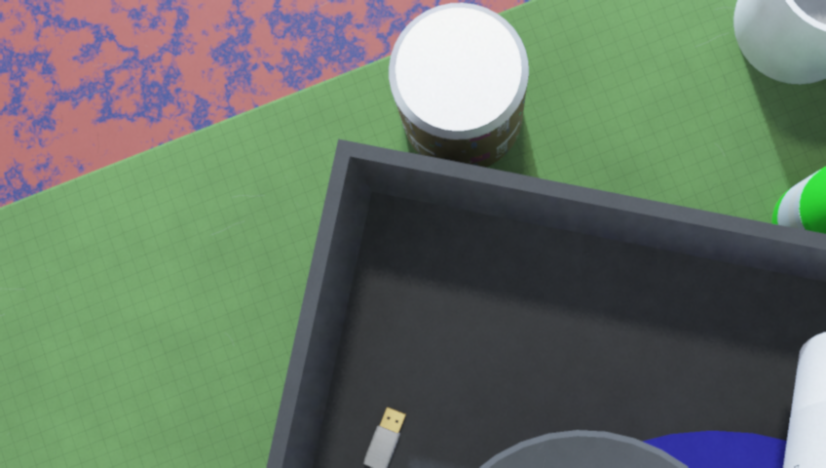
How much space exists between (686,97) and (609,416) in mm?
200

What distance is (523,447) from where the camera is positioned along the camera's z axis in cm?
61.4

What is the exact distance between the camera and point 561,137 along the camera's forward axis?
0.727 meters

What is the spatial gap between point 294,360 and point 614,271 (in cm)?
21.6

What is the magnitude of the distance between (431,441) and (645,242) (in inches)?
6.81

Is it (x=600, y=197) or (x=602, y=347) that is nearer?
(x=600, y=197)

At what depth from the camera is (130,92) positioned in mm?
1660

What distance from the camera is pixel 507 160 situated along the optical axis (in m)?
0.727

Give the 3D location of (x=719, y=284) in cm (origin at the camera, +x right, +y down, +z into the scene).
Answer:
(18.3, 3.0, 70.6)

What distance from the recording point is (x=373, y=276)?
720 mm

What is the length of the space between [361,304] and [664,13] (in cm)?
25.9

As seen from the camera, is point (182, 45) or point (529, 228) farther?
point (182, 45)

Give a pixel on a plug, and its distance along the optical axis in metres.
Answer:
(385, 439), 0.700 metres

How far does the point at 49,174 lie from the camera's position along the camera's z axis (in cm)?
165.4

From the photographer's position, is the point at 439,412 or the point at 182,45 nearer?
the point at 439,412

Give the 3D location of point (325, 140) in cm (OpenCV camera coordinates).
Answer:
(-5.4, -5.8, 73.6)

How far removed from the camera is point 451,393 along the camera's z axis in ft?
2.324

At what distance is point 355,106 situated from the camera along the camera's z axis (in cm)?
73.7
